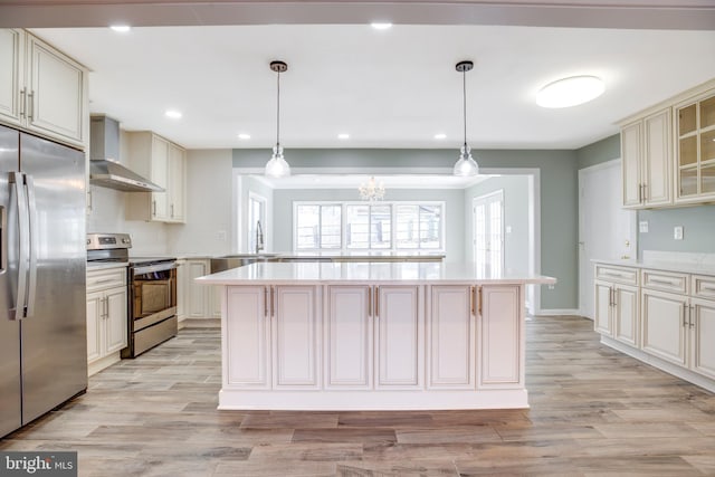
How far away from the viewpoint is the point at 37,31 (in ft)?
7.34

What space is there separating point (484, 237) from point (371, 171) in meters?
3.85

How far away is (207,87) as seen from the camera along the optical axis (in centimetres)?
306

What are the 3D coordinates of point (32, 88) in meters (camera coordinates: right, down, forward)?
(-2.00, -0.92, 2.26)

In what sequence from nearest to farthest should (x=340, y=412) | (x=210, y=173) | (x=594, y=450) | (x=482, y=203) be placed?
(x=594, y=450)
(x=340, y=412)
(x=210, y=173)
(x=482, y=203)

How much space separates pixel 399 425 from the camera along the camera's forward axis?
221cm

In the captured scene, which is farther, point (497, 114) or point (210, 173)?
point (210, 173)

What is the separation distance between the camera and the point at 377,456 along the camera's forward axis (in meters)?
1.91

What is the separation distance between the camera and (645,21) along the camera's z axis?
4.96 feet

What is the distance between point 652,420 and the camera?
88.9 inches

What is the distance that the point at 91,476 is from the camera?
1.75 metres

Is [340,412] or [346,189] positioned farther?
[346,189]

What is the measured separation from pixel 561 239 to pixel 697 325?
2535 mm

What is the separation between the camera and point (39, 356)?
2182mm

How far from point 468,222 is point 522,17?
7.61 m

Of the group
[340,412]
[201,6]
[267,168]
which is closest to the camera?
[201,6]

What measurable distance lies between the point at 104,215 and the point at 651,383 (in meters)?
5.29

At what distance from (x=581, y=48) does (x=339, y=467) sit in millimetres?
2901

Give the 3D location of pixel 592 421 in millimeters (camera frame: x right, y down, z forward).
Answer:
(1437, 1119, 2244)

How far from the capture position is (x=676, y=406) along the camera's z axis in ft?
8.04

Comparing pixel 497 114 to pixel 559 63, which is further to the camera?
pixel 497 114

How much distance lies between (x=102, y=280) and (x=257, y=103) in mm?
2032

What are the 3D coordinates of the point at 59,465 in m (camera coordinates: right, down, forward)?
(-1.48, 1.13, 1.82)
